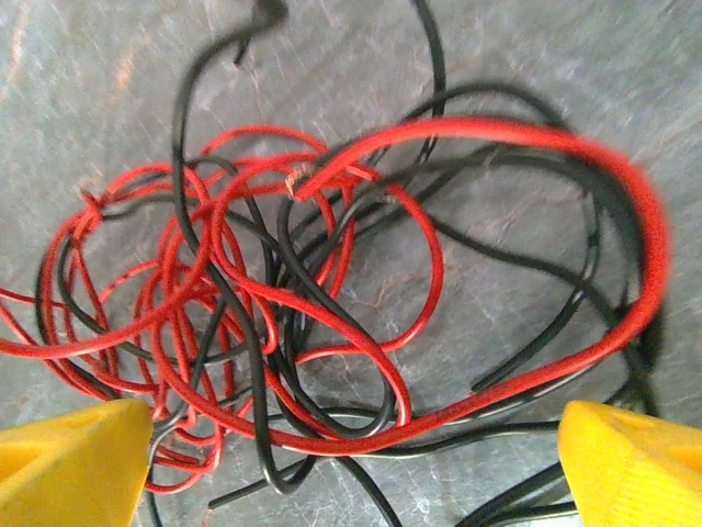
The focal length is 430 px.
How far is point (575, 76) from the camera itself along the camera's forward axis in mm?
119

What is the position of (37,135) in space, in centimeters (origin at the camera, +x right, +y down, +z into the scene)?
(-19.0, -7.4, 25.4)

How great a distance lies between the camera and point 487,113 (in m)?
0.131

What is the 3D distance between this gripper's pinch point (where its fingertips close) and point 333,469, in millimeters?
78

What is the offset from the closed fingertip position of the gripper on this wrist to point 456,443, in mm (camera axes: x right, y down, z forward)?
(32, 23, 42)

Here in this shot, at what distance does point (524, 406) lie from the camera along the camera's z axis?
127 millimetres

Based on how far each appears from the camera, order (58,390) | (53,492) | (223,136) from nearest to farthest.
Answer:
(53,492) < (223,136) < (58,390)

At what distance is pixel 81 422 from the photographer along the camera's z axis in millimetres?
79

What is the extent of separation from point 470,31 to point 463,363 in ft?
0.342

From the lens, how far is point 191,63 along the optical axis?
7.49 inches

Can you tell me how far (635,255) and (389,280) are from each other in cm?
7.2

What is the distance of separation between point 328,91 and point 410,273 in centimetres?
7.4

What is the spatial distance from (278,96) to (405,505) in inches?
6.20

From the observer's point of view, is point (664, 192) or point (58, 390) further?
point (58, 390)

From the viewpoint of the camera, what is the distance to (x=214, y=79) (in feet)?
0.607

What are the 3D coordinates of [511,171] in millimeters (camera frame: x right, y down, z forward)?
(47, -26, 128)

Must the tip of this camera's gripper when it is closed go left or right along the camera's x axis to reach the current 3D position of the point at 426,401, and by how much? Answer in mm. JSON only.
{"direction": "right", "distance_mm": 23}

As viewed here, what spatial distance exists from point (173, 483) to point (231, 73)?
18.9 centimetres

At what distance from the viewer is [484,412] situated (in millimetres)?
131

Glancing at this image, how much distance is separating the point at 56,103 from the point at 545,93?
0.261 m

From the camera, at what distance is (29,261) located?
261mm

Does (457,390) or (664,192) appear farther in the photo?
(457,390)

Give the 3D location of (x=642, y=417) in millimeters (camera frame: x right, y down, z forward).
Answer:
(55, 30, 82)

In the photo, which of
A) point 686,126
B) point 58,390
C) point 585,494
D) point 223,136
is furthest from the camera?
point 58,390

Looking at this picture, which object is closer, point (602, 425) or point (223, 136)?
point (602, 425)

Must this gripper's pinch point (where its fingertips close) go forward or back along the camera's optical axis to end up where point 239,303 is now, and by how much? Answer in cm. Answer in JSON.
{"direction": "forward", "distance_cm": 3.4}

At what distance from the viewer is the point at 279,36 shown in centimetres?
16.8
